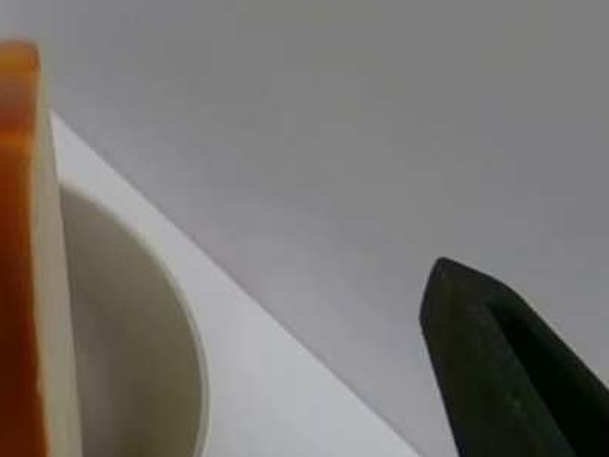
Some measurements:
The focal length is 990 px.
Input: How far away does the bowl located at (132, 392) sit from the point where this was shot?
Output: Around 283 millimeters
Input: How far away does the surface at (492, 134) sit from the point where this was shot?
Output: Around 277 millimeters
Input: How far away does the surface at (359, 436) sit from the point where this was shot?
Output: Around 363 millimeters
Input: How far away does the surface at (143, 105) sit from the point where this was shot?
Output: Around 333 millimeters
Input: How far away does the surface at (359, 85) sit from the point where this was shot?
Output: Around 287 millimeters
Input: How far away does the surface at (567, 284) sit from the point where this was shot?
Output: Around 293 millimeters
